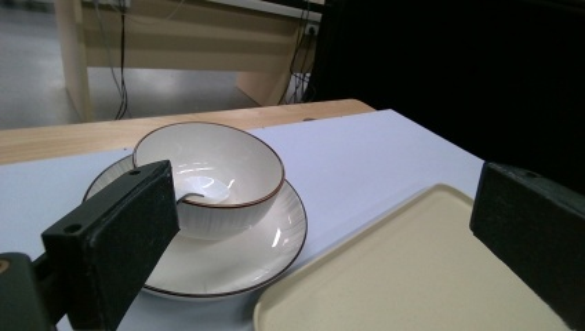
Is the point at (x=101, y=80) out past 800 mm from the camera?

Yes

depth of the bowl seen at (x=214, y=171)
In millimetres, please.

281 mm

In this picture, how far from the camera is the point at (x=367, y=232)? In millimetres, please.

312 mm

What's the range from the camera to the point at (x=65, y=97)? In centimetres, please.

164.7 cm

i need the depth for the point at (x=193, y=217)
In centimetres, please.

19.9 cm

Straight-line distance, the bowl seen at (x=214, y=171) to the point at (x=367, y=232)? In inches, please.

6.6 in

